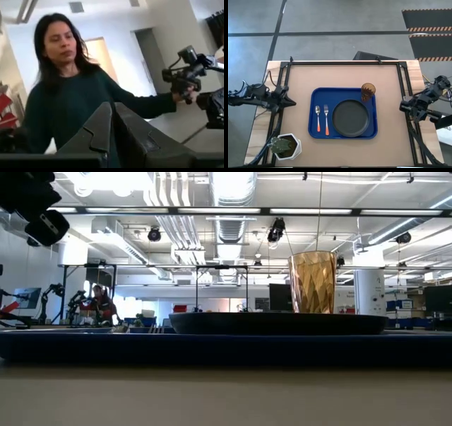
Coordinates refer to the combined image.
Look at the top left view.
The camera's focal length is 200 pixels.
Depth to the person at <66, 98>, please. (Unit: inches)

26.9 inches

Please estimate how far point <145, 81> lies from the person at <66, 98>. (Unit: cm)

348.9 centimetres

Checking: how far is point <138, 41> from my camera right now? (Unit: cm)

422.1 centimetres

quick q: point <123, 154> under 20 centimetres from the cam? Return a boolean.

True

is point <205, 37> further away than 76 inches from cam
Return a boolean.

True

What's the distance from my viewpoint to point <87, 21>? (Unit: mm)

3819 millimetres

